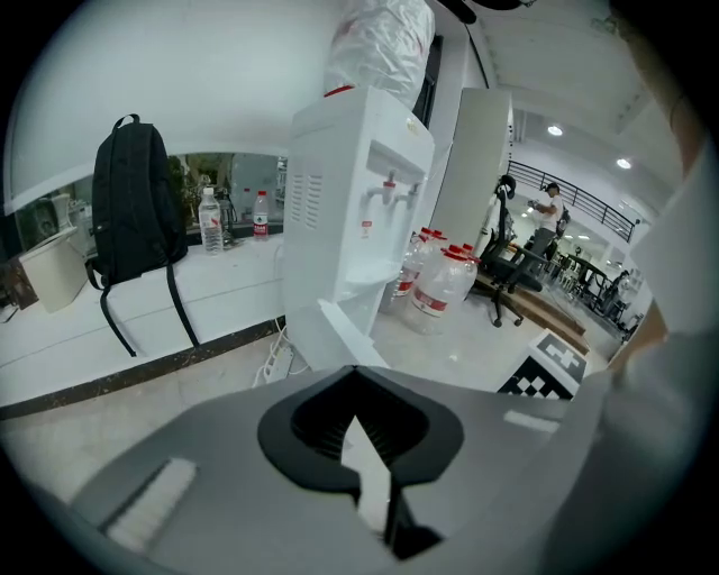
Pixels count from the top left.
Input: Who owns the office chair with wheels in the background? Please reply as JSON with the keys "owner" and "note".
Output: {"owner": null, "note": "The photo can't show who owns the chair."}
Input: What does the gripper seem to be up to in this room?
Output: Possibly wiping or handling something white near the water dispenser; unclear
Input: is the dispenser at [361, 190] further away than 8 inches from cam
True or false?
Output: True.
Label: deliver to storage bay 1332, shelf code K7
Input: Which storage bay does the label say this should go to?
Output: Bay 1332
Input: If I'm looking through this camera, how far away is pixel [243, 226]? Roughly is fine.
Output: 26 inches.
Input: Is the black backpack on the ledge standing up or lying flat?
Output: Standing upright
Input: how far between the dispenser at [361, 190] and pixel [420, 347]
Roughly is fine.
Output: 33 inches.
